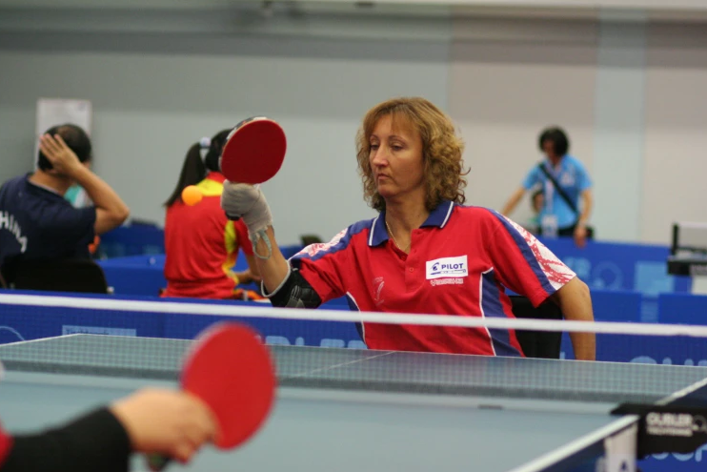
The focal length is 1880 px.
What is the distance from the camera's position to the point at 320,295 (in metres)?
4.96

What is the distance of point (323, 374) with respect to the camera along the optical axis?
395 cm

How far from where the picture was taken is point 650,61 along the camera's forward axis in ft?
61.8

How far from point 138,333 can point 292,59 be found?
13110 mm

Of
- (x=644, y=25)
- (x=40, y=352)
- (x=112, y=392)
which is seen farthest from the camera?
(x=644, y=25)

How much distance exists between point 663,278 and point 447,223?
8.61 metres

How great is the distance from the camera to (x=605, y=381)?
383 centimetres

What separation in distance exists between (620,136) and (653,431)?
16008 millimetres

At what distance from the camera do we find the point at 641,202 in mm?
19119

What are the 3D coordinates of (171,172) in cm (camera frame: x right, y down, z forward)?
(-198, -69, 2046)

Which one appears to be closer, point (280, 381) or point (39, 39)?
point (280, 381)

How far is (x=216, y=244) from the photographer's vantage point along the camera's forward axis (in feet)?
27.2

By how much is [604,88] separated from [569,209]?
2925 mm

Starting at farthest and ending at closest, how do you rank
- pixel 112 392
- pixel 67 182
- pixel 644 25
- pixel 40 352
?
pixel 644 25
pixel 67 182
pixel 40 352
pixel 112 392

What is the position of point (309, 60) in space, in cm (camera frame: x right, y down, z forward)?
(-47, -184, 1980)

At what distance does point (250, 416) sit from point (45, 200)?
19.5ft

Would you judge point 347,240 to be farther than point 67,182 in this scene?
No

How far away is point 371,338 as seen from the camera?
4866 millimetres

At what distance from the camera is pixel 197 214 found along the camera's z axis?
27.2 feet

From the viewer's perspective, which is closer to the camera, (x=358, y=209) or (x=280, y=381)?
(x=280, y=381)

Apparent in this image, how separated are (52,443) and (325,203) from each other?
17995 millimetres

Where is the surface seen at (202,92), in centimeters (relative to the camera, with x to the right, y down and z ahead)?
(-162, -153, 2022)

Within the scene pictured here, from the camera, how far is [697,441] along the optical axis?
10.8 ft
